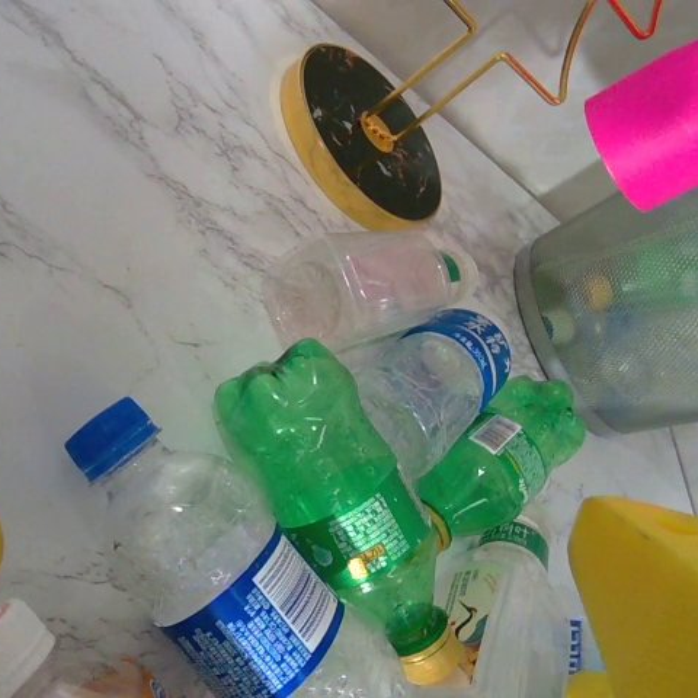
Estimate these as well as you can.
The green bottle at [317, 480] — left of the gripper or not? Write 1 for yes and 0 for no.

0

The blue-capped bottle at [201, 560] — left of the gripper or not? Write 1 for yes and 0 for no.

1

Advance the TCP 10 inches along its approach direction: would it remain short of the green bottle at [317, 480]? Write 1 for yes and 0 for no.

0

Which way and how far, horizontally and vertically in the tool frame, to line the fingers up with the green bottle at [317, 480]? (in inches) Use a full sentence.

The alignment correction needed for the green bottle at [317, 480] in the gripper's frame is 0.5 inches right and 3.6 inches down.

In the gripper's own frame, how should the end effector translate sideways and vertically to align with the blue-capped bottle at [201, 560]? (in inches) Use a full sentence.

The sideways and vertical offset from the gripper's axis to the blue-capped bottle at [201, 560] is 1.1 inches left and 3.1 inches down.

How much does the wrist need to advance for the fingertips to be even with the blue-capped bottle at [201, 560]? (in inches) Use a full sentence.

The forward offset of the blue-capped bottle at [201, 560] from the gripper's fingertips along the gripper's pointing direction is 2.3 inches.

